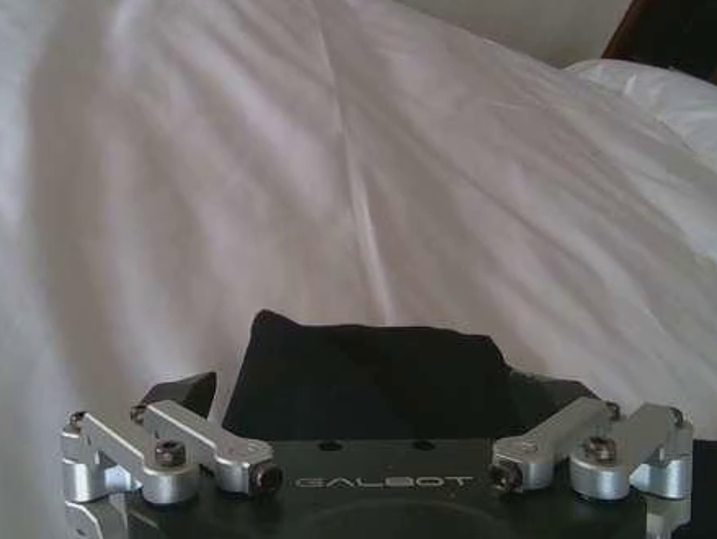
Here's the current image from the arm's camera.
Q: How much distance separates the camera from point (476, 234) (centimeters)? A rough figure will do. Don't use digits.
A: forty-seven centimetres
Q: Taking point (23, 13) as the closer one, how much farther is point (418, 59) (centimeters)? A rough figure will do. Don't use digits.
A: thirty-two centimetres
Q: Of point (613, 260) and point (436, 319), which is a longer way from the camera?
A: point (613, 260)
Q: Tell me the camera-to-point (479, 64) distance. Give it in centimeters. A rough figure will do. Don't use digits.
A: ninety-six centimetres
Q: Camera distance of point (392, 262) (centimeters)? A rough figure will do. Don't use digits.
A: thirty-eight centimetres
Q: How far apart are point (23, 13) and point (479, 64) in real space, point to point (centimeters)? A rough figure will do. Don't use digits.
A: sixty-five centimetres
